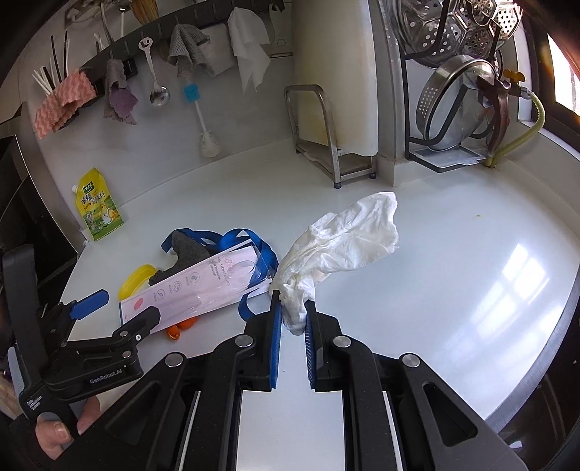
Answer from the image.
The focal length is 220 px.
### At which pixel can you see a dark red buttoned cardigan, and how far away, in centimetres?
I can't tell, because I don't see any dark red buttoned cardigan.

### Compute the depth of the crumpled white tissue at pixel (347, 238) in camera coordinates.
11.1 cm.

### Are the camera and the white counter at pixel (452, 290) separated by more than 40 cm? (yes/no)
No.

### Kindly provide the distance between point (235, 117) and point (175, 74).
17.8 cm.

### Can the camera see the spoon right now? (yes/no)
Yes.

